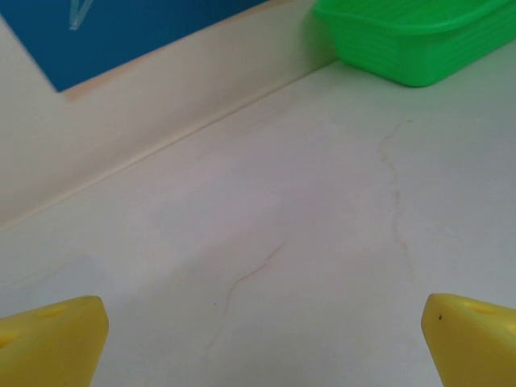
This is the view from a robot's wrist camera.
Question: How far ahead of the fingertips is the green basket at column 411, row 42, measured along the gripper's pointing direction?
Answer: Roughly 0.360 m

Question: Need to know: does aligning with the green basket at column 411, row 42 require a leftward move of the jaws?
Answer: No

